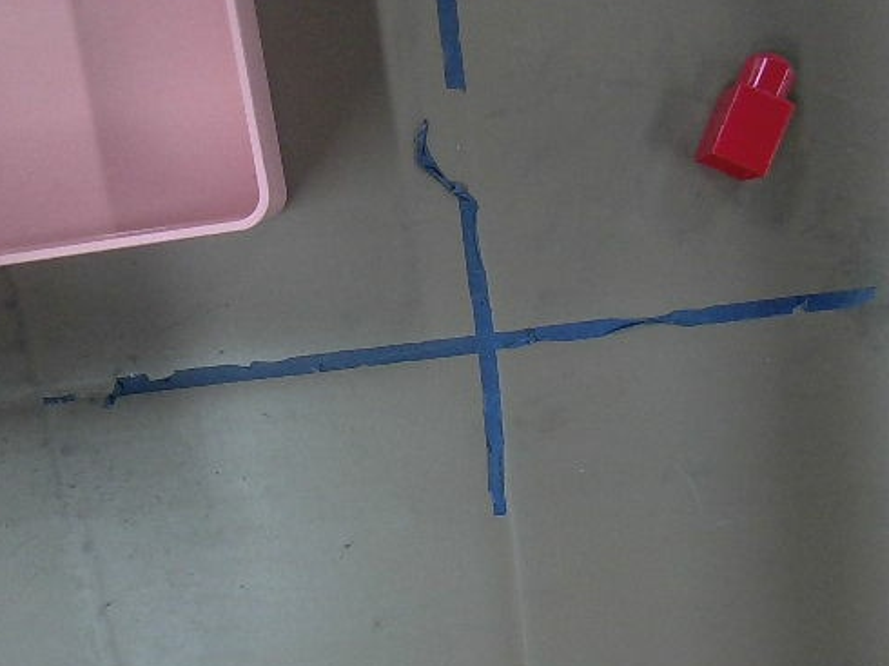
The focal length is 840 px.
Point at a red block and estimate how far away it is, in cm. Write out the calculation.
Location: (746, 118)
Opposite edges: (718, 99), (786, 130)
Size in pixels = √((786 - 718)² + (130 - 99)²) = 75 px
True size ≈ 3.8 cm
Distance = focal length · true size / size in pixels = 840 · 3.8 / 75 = 42.6 cm
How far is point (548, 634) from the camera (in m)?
0.514
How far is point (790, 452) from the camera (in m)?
0.492
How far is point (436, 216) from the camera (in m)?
0.458
